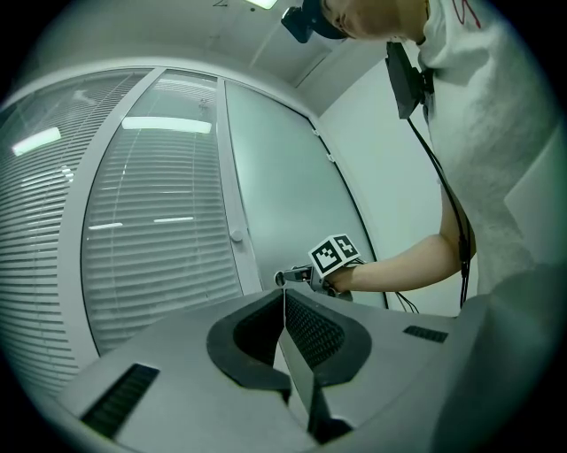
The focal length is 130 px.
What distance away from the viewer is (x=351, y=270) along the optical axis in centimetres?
25.9

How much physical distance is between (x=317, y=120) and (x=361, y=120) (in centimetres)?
47.1

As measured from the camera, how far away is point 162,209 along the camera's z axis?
27.1 centimetres

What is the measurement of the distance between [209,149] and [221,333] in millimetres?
533

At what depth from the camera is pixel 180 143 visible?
13.56 inches

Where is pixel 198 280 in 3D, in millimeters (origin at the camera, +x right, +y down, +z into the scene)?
(-201, 130, 271)

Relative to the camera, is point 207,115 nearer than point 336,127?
Yes

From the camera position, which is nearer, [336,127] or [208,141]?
[208,141]

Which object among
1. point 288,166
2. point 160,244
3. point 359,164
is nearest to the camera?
point 160,244

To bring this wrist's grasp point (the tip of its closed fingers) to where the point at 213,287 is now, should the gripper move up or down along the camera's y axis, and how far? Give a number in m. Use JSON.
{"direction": "down", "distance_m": 0.099}

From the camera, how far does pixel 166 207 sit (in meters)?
0.279

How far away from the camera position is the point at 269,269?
0.392 m

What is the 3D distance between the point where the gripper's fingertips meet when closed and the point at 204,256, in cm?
27.9

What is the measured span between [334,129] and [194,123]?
53.48 inches

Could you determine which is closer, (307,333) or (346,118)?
(307,333)

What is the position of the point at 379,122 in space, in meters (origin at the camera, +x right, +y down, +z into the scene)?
(0.845, -0.906, 0.845)

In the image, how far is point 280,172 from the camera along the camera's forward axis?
58.1 cm

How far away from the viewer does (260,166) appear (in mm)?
521

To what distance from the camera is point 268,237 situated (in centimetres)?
43.1

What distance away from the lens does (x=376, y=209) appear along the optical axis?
3.090ft

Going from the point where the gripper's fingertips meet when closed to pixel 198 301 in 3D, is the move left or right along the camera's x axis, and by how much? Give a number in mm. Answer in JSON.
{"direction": "left", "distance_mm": 203}

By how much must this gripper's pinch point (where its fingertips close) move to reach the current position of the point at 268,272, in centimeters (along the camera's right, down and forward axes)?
(-5.1, 8.8, 27.7)

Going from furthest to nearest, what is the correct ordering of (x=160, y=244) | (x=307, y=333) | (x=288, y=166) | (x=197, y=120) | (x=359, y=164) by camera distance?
(x=359, y=164) > (x=288, y=166) > (x=197, y=120) > (x=160, y=244) > (x=307, y=333)

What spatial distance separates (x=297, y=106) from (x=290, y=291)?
1578 millimetres

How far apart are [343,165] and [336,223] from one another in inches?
27.02

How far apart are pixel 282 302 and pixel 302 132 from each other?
1.158m

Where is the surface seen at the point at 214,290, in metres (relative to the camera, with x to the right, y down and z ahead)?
(-0.165, 0.159, 0.283)
